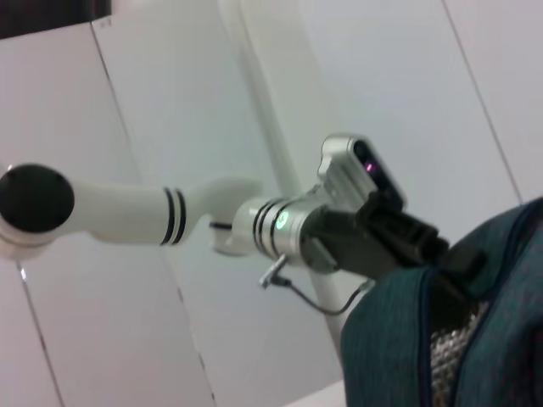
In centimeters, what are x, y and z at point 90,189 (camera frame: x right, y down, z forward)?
(-15.6, -1.3, 43.2)

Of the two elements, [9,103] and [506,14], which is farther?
[9,103]

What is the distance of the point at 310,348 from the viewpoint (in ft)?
4.643

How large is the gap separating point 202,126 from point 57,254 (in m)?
0.525

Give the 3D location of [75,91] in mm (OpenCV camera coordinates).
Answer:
(-568, -322, 1463)

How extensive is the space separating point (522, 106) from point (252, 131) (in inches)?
36.51

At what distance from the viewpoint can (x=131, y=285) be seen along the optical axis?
1.412m

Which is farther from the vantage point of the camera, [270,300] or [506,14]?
[270,300]

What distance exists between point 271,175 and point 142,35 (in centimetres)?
55.1

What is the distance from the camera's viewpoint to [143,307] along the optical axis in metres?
1.408

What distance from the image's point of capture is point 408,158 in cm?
84.2

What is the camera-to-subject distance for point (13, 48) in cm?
145.6

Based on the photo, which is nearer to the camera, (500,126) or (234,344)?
(500,126)

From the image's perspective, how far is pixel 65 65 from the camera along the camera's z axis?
147.0 centimetres

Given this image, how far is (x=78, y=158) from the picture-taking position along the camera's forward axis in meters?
1.436

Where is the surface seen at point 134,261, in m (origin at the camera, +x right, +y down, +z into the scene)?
(-0.394, 0.156, 1.421)

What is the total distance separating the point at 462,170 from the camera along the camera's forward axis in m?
0.737

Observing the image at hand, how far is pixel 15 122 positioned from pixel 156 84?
39.4 cm

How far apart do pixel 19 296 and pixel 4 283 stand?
50 millimetres

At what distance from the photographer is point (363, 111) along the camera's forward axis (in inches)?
36.14

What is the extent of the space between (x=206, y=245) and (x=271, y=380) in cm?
40.9
